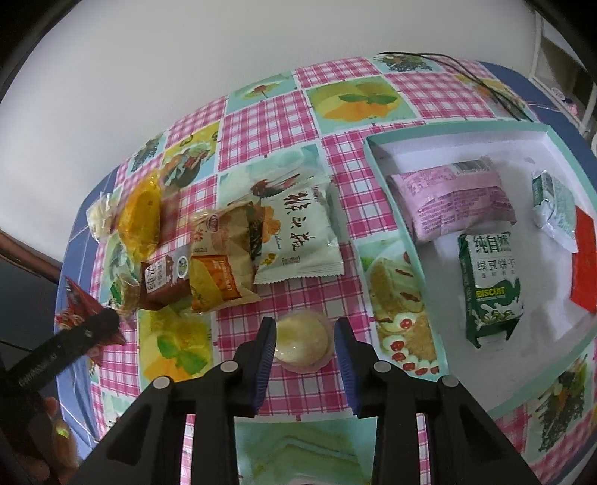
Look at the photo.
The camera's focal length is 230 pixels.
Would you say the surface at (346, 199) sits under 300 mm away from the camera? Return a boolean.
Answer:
true
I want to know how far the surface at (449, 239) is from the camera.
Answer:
Close to 148 mm.
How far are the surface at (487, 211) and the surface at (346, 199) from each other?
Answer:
Best guess: 116 mm.
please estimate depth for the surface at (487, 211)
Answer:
Estimated at 123 mm.
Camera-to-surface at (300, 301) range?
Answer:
Roughly 168 mm.
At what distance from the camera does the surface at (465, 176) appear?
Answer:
121 mm from the camera.
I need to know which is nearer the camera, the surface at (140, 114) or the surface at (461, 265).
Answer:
The surface at (461, 265), it seems.
